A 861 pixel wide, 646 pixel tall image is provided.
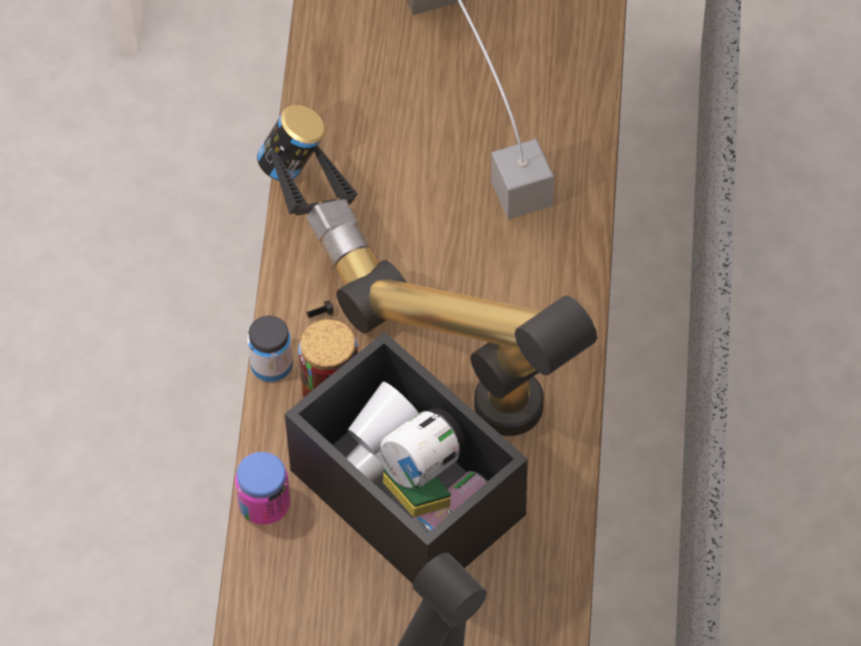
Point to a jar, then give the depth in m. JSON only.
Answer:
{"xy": [270, 348], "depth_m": 4.855}

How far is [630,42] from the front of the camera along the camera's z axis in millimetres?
6264

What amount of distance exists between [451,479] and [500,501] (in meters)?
0.161

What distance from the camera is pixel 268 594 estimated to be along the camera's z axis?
4.750m

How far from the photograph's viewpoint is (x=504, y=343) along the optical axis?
465.1 centimetres

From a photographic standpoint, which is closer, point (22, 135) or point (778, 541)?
point (778, 541)

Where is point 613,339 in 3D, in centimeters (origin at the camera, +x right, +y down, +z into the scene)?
(33.3, 3.0, 591.4)

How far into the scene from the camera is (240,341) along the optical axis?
233.13 inches

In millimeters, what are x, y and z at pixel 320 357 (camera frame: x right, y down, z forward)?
(-162, 51, 4787)

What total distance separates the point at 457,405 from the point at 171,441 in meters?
1.210

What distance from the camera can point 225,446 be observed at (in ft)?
19.051

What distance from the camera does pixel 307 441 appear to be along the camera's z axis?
185.53 inches

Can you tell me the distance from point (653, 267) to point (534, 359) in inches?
57.17

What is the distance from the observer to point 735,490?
5747 millimetres

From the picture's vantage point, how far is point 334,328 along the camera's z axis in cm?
481.3

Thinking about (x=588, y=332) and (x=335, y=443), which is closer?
(x=588, y=332)

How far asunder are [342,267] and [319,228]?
0.077m
